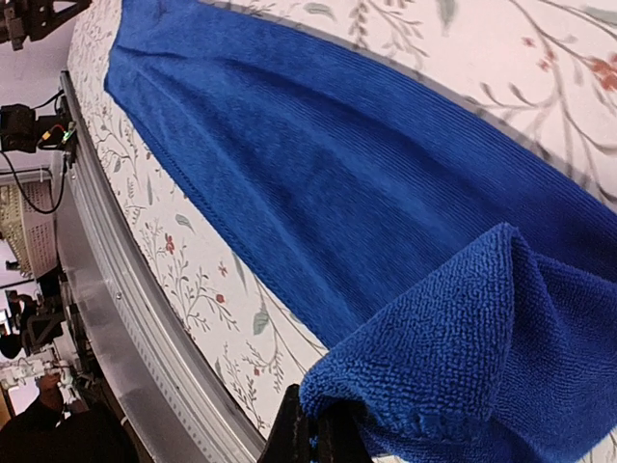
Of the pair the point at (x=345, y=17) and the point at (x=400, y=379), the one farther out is the point at (x=345, y=17).
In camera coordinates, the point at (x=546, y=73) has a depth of 89 mm.
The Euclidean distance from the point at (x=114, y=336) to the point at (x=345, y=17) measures 588 mm.
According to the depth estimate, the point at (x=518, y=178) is 102 mm from the camera.
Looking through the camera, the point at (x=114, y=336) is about 492 mm away.
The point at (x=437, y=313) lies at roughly 72 mm from the camera.
